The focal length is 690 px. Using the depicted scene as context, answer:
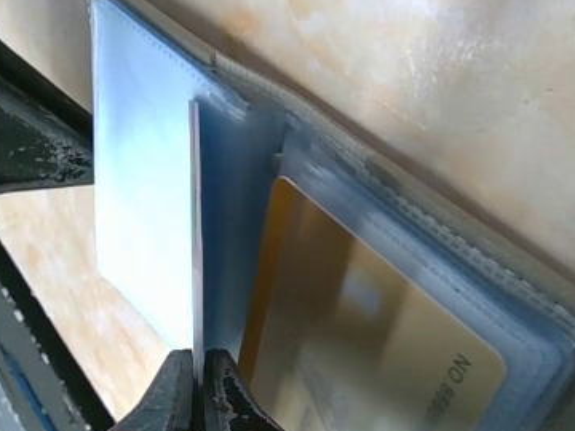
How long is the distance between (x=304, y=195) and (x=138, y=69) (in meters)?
0.057

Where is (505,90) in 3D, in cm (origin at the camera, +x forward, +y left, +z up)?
(10.3, -3.1, 1.8)

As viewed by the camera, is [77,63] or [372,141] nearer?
[372,141]

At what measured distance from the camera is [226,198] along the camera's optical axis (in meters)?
0.143

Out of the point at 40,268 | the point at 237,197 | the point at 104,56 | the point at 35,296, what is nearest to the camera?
the point at 237,197

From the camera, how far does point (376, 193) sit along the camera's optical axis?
12.0cm

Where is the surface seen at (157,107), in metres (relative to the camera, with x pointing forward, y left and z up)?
(0.160, 0.030, 0.025)

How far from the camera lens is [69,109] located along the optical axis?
0.649 ft

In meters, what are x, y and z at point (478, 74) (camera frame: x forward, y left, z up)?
(0.106, -0.028, 0.021)

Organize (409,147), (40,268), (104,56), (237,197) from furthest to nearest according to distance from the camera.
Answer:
1. (40,268)
2. (104,56)
3. (237,197)
4. (409,147)

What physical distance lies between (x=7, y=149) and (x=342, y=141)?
0.357 ft

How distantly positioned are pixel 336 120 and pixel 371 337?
0.041m

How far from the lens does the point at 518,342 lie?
0.102 m

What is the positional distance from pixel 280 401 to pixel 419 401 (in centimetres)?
4.3

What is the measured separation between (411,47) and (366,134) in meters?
0.019

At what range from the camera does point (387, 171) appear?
0.401 ft

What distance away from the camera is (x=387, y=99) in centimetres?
12.1

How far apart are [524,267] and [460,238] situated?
1.0 centimetres

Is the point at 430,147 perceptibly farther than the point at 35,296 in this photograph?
No

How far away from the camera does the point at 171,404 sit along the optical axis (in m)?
0.105

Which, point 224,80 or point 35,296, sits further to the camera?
point 35,296

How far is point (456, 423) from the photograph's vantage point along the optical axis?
11.4cm

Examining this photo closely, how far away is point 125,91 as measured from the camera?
170mm
